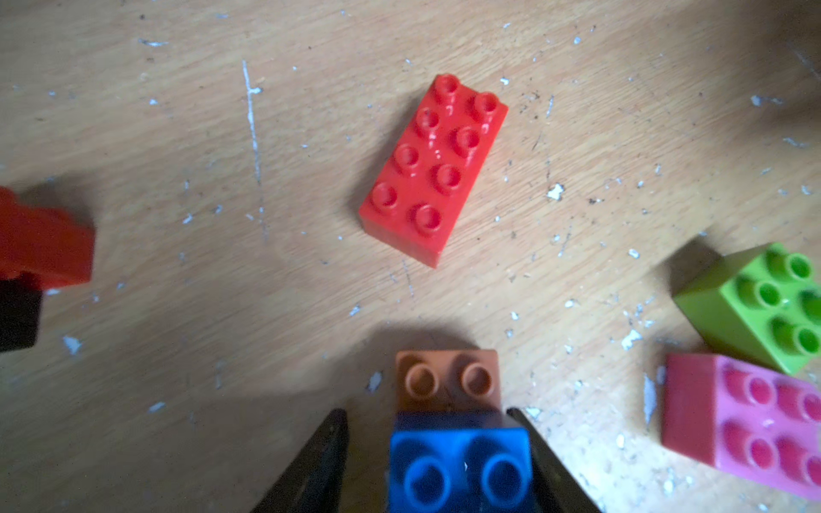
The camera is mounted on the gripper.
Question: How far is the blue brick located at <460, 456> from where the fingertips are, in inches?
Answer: From the end effector fingertips to the blue brick located at <460, 456> it is 1.2 in.

